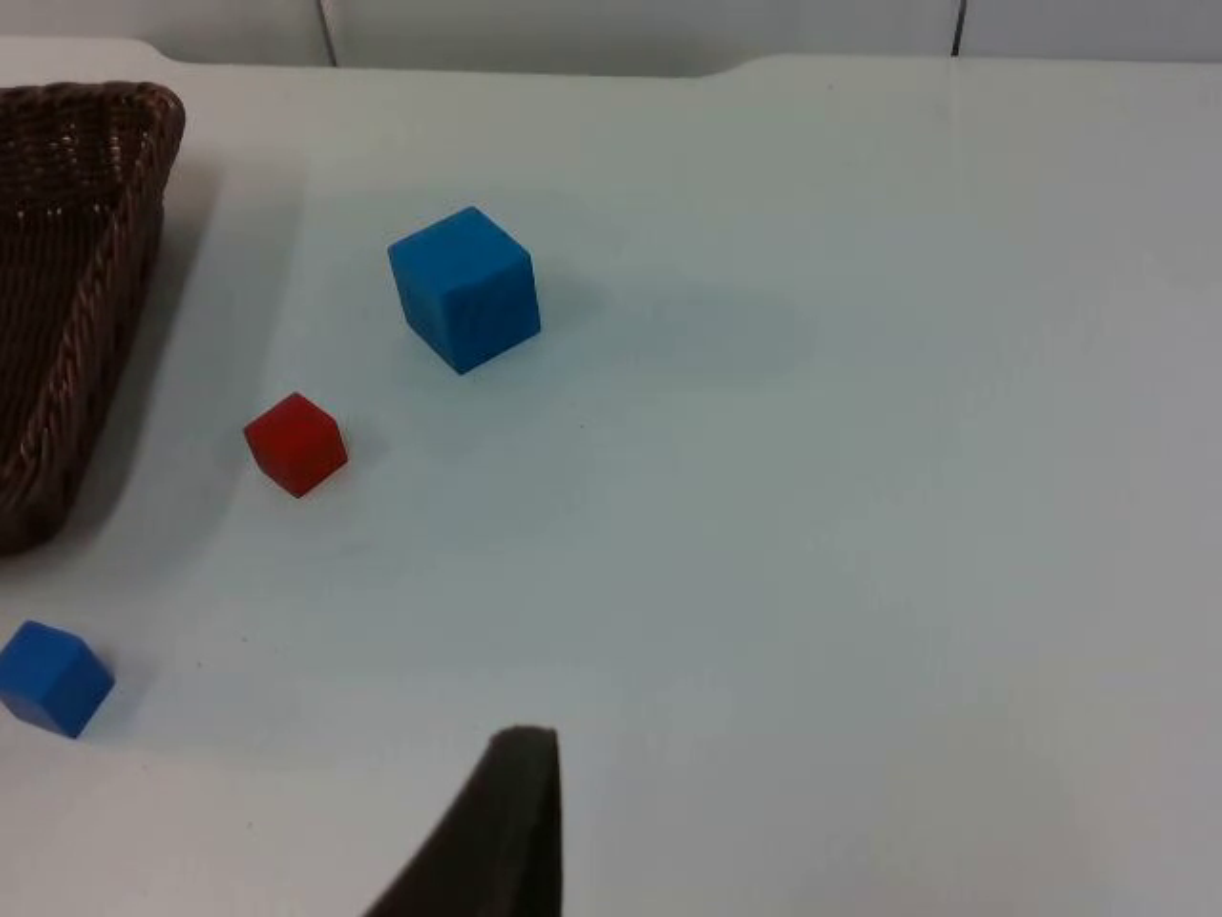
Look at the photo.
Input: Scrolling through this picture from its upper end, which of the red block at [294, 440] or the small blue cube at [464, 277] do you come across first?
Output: the small blue cube
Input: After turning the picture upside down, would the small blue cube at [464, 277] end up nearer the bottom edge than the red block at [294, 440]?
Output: yes
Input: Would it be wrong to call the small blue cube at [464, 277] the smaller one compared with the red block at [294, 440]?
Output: yes
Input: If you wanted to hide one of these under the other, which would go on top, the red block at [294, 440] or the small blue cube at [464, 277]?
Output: the small blue cube
